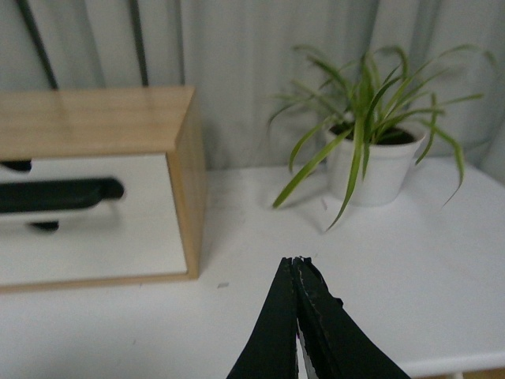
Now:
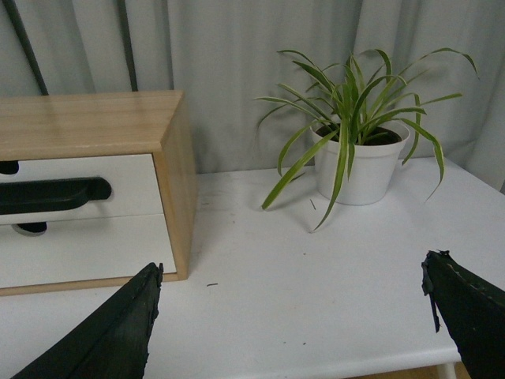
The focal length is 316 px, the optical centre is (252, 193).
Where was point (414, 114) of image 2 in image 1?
[430, 113]
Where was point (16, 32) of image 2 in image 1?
[28, 26]
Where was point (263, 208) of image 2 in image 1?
[274, 207]
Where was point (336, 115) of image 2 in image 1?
[349, 113]
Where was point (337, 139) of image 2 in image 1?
[351, 138]
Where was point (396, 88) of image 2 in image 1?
[412, 87]
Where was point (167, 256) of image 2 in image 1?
[178, 255]
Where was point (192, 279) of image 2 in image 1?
[202, 280]
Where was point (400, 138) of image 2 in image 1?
[415, 138]
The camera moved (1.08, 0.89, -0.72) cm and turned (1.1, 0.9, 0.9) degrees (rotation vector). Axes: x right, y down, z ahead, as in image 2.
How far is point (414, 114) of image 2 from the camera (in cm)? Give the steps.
Match in image 1: (430, 113)
Lens distortion: small
Without the rotation = (430, 113) rotated by (-1.1, -0.9, -0.9) degrees = (421, 117)
Disparity in x = 421 - 414 = 7 px, too small to triangulate
Estimated depth: about 63.8 cm
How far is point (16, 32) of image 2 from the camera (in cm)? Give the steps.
Match in image 1: (28, 26)
Lens distortion: small
Without the rotation = (28, 26) rotated by (-1.1, -0.9, -0.9) degrees = (20, 35)
Disparity in x = 20 - 16 = 4 px, too small to triangulate
Estimated depth: about 52.8 cm
